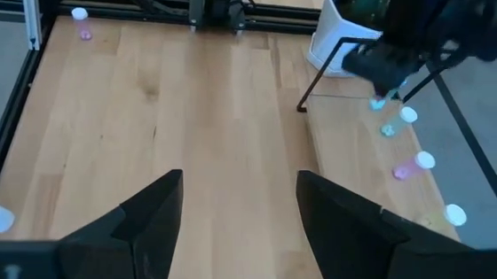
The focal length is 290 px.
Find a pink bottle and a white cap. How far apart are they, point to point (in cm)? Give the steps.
Pink bottle: at (421, 163), depth ≈ 42.2 cm
White cap: at (454, 214), depth ≈ 38.5 cm
Difference across the image ≈ 6.9 cm
Depth difference = 42.2 − 38.5 = 3.7 cm
Distance = √(difference across the image² + depth difference²) = √(6.9² + 3.7²) = 7.8 cm
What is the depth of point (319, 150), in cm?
48.4
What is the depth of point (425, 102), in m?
1.796
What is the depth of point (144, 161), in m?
0.484
